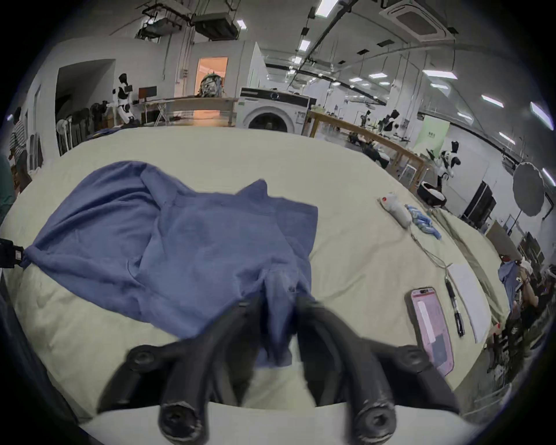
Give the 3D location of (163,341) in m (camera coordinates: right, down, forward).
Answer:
(-0.115, 0.119, 0.109)

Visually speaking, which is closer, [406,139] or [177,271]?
[177,271]

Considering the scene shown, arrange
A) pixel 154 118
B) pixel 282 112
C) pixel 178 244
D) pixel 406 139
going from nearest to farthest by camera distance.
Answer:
pixel 178 244
pixel 282 112
pixel 406 139
pixel 154 118

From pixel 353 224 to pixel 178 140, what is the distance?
26.53 inches

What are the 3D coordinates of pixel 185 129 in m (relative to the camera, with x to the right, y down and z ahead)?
(-0.490, -0.495, 0.697)

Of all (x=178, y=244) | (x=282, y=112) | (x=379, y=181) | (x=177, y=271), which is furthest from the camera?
(x=282, y=112)

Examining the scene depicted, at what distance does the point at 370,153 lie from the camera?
11.161 ft

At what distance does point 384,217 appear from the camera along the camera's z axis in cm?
35.0

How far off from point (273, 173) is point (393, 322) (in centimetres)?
39.1

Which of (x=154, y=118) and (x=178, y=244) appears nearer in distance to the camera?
(x=178, y=244)

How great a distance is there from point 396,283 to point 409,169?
14.027 ft

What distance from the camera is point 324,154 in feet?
2.18

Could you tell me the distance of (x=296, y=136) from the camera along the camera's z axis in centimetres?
87.7

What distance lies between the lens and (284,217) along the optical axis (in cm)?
26.2

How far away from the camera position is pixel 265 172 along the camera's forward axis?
402mm

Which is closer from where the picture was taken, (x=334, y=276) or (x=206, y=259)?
(x=206, y=259)

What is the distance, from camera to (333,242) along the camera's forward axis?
9.99 inches

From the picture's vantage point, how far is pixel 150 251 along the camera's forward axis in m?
0.17

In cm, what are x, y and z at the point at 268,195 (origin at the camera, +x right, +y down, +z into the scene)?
(-1.8, -5.3, 32.1)

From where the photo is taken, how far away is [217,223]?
21.7cm

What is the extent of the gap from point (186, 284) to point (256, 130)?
0.90 meters

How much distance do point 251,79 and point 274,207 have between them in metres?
7.01

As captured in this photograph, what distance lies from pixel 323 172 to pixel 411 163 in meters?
4.21
